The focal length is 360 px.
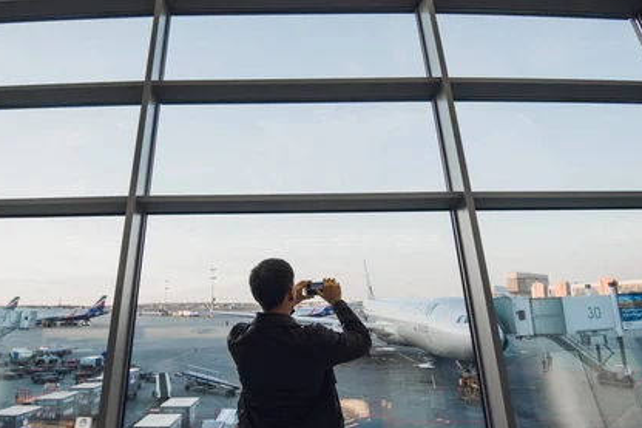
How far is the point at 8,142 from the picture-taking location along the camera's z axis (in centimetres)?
186

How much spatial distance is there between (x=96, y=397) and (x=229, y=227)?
3.15 ft

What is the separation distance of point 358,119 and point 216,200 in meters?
0.95

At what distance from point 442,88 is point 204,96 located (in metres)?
1.27

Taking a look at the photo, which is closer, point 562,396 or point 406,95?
point 562,396

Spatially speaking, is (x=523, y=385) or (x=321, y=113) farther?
(x=321, y=113)

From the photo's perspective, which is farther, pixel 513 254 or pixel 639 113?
pixel 639 113

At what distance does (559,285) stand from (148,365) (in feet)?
6.59

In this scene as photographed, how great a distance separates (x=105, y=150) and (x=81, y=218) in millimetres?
412

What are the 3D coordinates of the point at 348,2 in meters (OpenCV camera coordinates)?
(0.15, -1.34, 2.35)

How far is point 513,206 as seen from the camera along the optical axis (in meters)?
1.84

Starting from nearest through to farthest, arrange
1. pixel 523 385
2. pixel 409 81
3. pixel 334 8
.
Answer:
pixel 523 385 < pixel 409 81 < pixel 334 8

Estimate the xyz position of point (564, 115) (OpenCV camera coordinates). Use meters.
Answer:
(1.39, -0.57, 2.27)

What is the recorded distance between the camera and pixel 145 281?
162 centimetres

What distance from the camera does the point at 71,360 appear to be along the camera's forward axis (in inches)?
60.7

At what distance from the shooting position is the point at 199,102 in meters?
1.98

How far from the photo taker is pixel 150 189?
174cm

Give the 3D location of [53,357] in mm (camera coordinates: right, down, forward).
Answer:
(-1270, 679, 1544)

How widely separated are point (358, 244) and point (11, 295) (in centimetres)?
178

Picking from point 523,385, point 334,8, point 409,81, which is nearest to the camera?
point 523,385

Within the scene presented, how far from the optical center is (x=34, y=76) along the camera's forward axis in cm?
201

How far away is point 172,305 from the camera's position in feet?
5.52

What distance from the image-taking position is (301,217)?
180 centimetres
